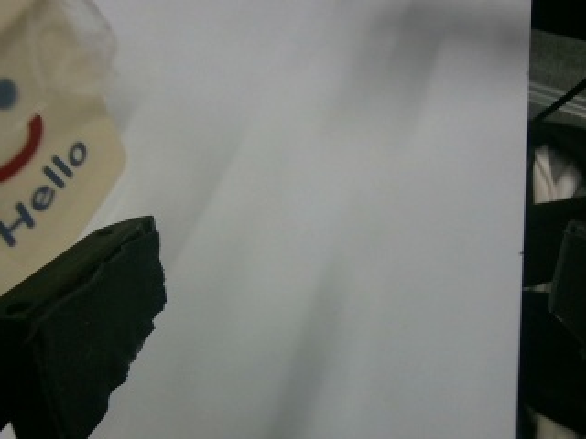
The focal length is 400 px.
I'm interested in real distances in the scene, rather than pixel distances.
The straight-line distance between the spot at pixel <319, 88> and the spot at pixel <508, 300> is 23 centimetres.
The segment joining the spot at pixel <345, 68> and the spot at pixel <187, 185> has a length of 18 centimetres.
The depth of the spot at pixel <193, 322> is 24 centimetres.
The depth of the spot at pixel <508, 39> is 39 centimetres.
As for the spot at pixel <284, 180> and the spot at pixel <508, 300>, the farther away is the spot at pixel <284, 180>.
